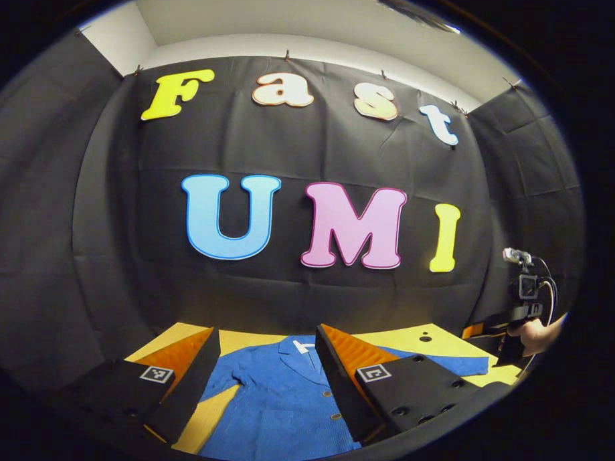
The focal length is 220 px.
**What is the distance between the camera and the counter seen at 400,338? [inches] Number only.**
24.2

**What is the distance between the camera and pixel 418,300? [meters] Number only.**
0.650

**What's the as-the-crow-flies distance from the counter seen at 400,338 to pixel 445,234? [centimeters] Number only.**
42.1

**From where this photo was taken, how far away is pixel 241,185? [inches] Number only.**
23.4

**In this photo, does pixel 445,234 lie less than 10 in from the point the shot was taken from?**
nope

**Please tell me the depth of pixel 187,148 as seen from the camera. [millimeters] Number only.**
561

